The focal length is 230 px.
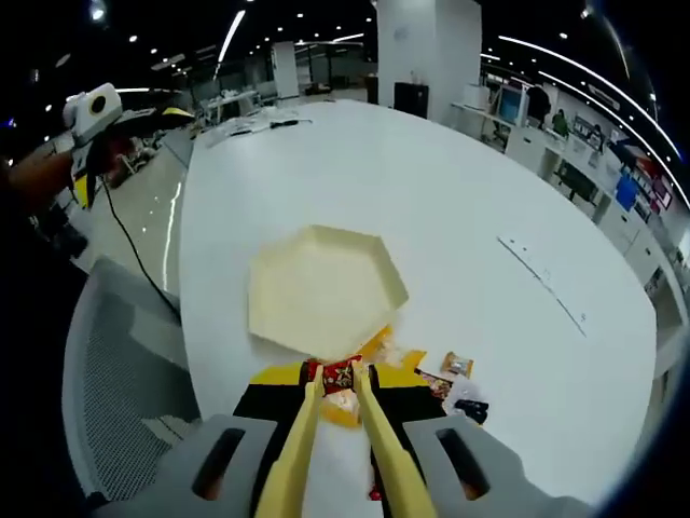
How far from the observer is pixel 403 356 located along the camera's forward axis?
0.23 meters

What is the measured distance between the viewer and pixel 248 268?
1.169 feet

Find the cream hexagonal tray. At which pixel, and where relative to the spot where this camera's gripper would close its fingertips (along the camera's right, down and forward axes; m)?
(323, 289), offset (-0.034, -0.019, 0.190)

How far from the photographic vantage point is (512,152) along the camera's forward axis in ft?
5.03

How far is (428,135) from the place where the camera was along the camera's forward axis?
0.80 m

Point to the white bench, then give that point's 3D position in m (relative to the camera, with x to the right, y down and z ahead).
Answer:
[453,216], at (0.236, -0.099, 0.428)

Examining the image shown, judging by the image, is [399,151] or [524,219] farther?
[399,151]

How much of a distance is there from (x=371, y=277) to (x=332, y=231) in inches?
3.84

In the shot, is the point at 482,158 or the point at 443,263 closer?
the point at 443,263

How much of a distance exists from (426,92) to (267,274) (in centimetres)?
281.9

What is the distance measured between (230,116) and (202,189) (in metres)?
5.28

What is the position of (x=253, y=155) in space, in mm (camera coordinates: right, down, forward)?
(-303, -377, 696)

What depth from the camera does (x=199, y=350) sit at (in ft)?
0.85

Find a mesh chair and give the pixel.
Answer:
(119, 367)

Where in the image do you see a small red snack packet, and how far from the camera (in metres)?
(341, 376), 0.124 metres

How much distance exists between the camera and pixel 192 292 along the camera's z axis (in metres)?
0.33

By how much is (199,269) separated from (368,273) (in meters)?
0.30

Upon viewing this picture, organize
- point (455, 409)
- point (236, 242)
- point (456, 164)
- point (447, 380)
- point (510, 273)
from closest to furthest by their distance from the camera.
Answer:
1. point (455, 409)
2. point (447, 380)
3. point (510, 273)
4. point (236, 242)
5. point (456, 164)

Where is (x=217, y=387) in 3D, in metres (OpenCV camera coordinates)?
(-0.156, 0.157, 0.227)

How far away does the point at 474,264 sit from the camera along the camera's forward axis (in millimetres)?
341

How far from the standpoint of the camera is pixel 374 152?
0.65 m
